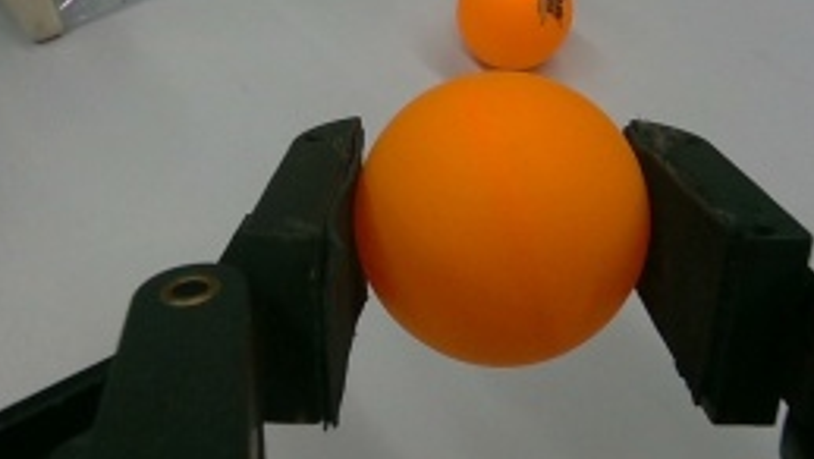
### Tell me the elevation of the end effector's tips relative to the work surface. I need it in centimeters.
8.1

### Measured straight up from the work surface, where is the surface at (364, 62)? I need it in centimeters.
0.0

